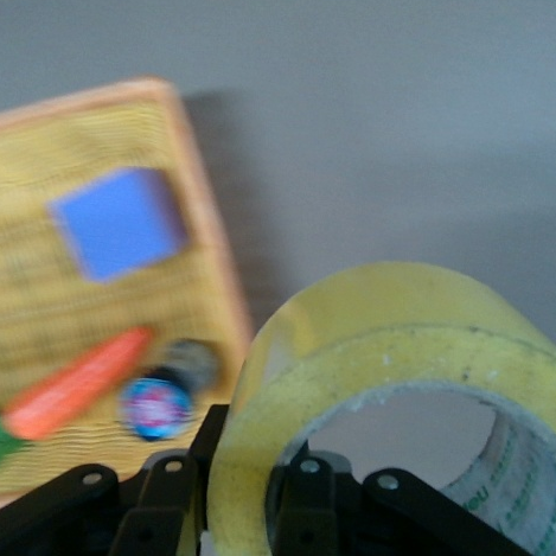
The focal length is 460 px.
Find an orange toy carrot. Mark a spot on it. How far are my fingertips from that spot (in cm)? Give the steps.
Where the fingertips would meet: pixel (254, 450), depth ≈ 16.4 cm
Orange toy carrot: pixel (78, 384), depth ≈ 37.0 cm
Forward = object depth - fingertip depth = 37.0 - 16.4 = 20.6 cm
Right of the fingertips ≈ -15.5 cm
Down from the fingertips ≈ 2.5 cm
Distance = sqrt(forward^2 + right^2 + down^2) = sqrt(20.6^2 + (-15.5)^2 + 2.5^2) = 25.9 cm
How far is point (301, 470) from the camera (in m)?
0.118
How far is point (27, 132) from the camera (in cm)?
30.5
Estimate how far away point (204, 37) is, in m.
0.337
